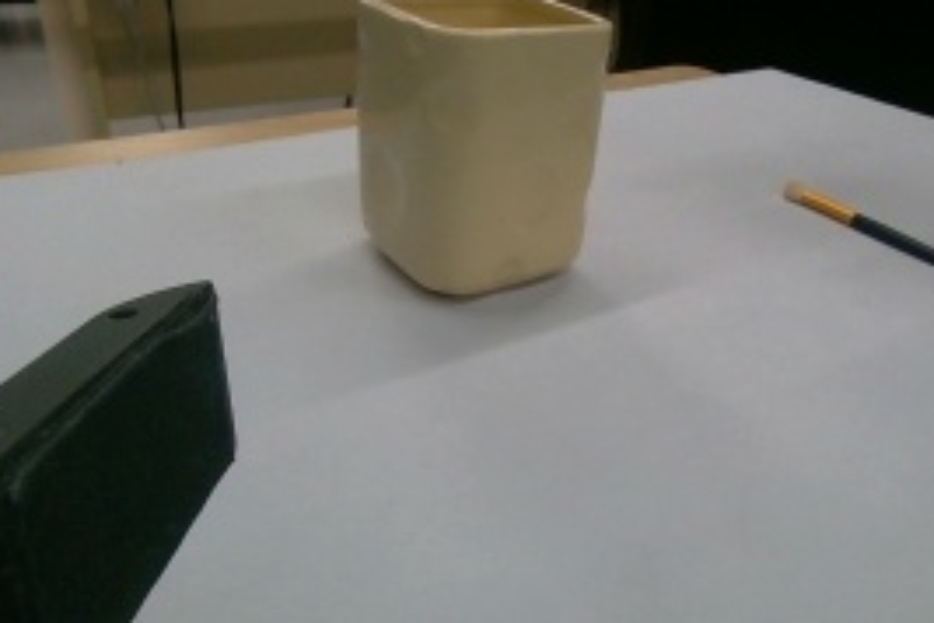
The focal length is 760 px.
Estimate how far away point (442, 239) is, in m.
0.30
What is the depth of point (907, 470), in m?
0.25
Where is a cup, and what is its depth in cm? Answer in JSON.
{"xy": [484, 134], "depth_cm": 28.1}
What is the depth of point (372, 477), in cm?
23.1
